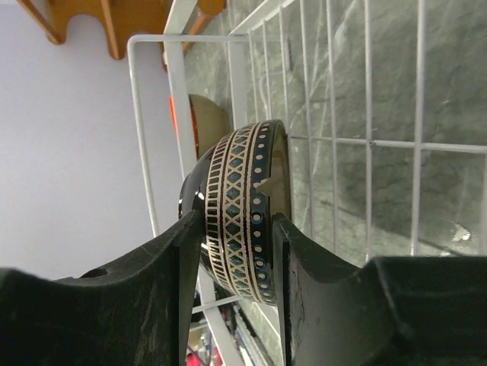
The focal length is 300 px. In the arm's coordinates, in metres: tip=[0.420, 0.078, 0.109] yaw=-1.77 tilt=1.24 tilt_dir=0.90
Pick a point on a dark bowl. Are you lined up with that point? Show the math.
Dark bowl: pixel (237, 182)
Spot straight below the gripper: (242, 214)
Error right in the image ≈ -0.003 m
Error up in the image ≈ 0.016 m
Image right, in the arm's axes = (cos(yaw), sin(yaw)) = (cos(-1.77), sin(-1.77)) = (-0.198, -0.980)
Image up, in the arm's axes = (-sin(yaw), cos(yaw)) = (0.980, -0.198)
Move = error right × image right + error up × image up = -0.003 × (-0.198, -0.980) + 0.016 × (0.980, -0.198) = (0.016, 0.000) m
New position = tip + move = (0.420, 0.078) + (0.016, 0.000) = (0.436, 0.078) m
Distance to move = √(0.016² + 0.000²) = 0.016 m
Lined up (within 0.02 m)? 0.016 < 0.02, so yes
